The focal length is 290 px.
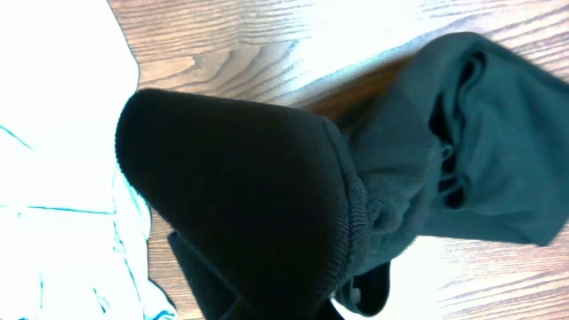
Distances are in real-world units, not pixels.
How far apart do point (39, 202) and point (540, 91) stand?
1.667ft

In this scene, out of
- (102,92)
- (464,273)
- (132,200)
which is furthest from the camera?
(464,273)

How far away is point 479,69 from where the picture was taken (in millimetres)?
268

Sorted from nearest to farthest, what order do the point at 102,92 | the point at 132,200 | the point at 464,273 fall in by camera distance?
the point at 102,92 → the point at 132,200 → the point at 464,273

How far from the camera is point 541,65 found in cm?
27.3

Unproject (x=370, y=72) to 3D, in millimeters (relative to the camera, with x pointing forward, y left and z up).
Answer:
(278, -81, 85)

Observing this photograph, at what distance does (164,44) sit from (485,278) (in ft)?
1.41

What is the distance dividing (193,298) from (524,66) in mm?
428

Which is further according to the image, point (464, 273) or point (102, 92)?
point (464, 273)

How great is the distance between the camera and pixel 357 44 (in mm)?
272

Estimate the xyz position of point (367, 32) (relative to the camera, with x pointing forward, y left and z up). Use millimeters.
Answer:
(270, -77, 120)

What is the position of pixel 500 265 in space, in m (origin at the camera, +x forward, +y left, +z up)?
(0.325, -0.245, -0.119)

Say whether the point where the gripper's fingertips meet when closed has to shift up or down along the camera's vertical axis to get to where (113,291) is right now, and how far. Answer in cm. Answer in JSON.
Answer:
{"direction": "down", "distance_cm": 11.1}

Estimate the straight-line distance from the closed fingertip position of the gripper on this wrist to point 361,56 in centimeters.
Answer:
23.5

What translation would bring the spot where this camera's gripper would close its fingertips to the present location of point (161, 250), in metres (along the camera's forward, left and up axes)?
(0.235, 0.142, -0.069)

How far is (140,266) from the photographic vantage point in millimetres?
324

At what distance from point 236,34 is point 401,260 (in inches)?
11.77

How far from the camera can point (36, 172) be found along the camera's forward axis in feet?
0.95

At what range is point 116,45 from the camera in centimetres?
27.5

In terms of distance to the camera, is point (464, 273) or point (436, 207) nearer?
point (436, 207)

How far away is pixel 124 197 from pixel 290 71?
0.21 meters

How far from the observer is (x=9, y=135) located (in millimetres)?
282

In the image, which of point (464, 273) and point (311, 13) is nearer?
point (311, 13)

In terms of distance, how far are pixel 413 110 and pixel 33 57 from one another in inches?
14.08

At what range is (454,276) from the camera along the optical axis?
0.33 metres

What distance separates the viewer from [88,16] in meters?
0.27

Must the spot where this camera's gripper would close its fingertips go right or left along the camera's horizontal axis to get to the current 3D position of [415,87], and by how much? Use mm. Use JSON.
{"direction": "right", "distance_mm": 116}
